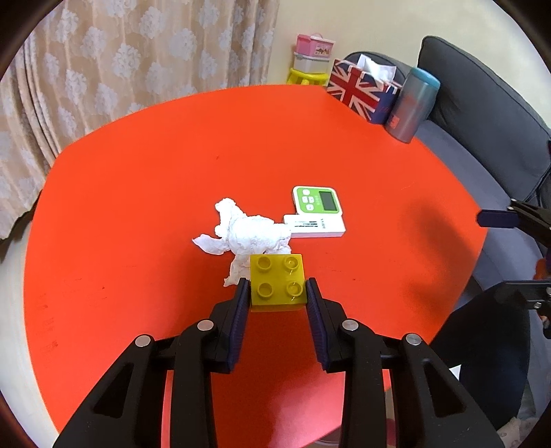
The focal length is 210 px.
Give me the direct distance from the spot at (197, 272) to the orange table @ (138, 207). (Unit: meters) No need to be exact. 0.10 m
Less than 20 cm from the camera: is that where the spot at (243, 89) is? no
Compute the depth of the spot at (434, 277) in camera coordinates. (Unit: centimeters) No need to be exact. 19 cm
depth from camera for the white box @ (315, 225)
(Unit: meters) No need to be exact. 0.19 m
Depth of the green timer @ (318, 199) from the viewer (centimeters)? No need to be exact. 21 cm
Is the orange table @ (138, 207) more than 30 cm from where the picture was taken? no
